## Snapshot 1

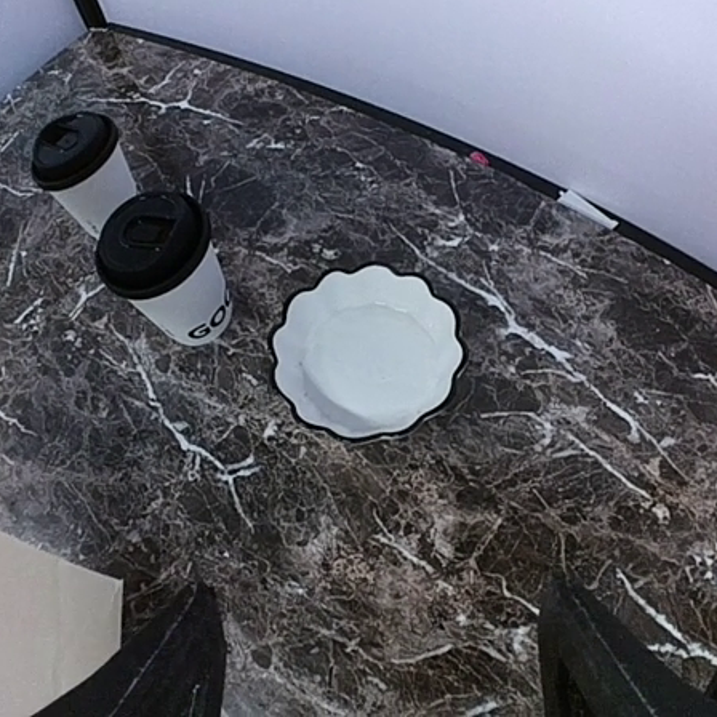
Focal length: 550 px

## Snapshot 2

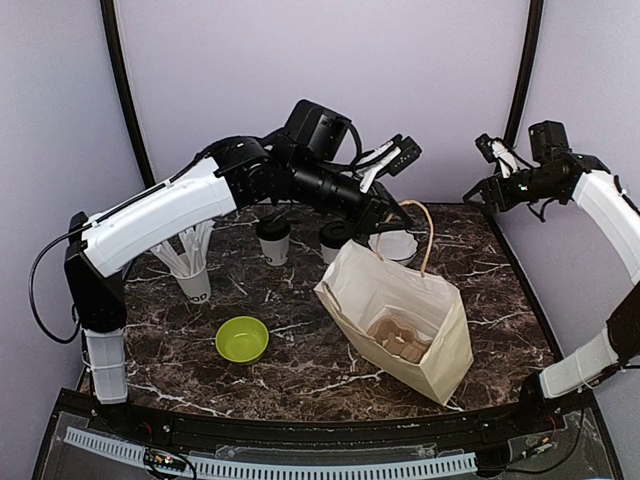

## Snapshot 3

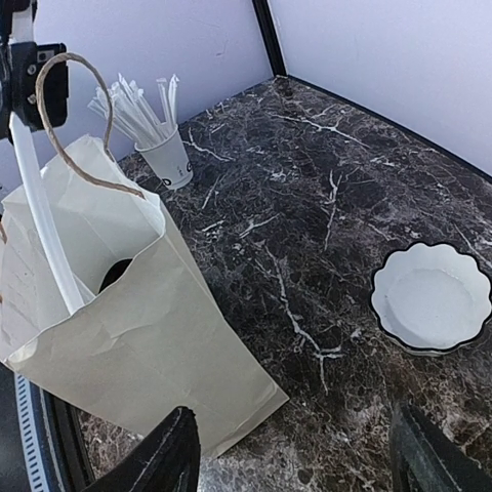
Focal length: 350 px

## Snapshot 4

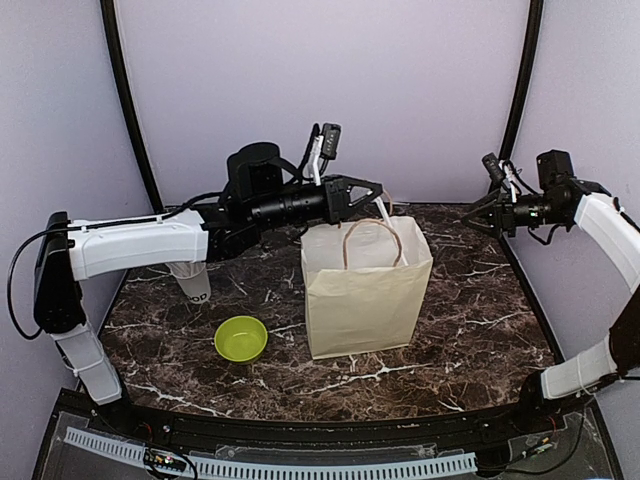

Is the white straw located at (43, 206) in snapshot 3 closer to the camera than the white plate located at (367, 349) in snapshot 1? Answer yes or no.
Yes.
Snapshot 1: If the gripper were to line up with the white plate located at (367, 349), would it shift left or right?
Left.
